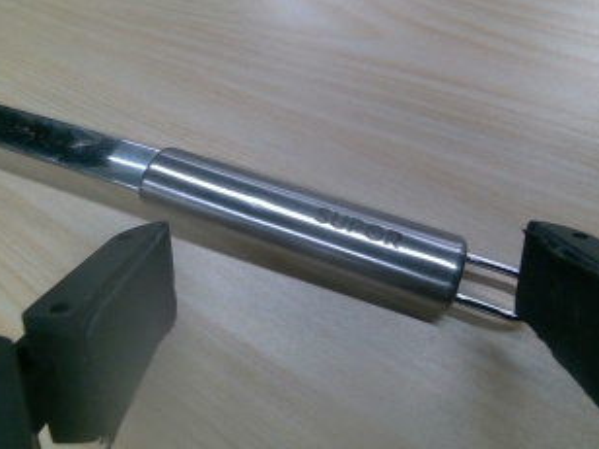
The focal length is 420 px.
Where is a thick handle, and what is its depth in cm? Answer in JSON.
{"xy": [395, 259], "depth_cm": 12.0}
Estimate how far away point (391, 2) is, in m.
0.187
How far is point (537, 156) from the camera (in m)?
0.141
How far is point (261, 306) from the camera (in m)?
0.128
